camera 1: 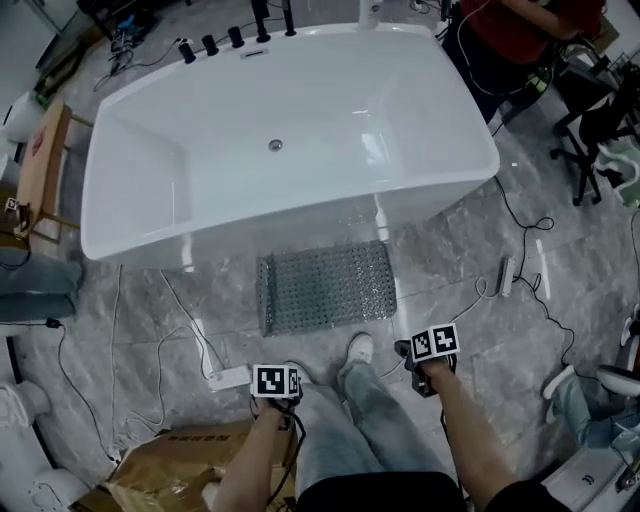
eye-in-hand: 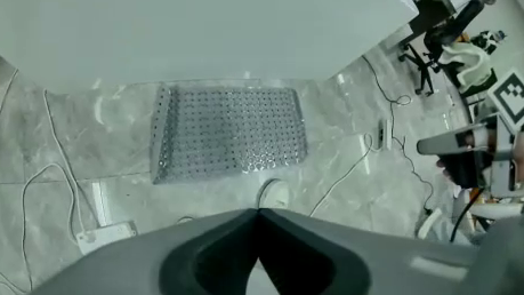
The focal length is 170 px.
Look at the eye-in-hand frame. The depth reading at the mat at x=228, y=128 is 26 in.
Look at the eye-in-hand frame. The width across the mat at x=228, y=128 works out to 14 in.
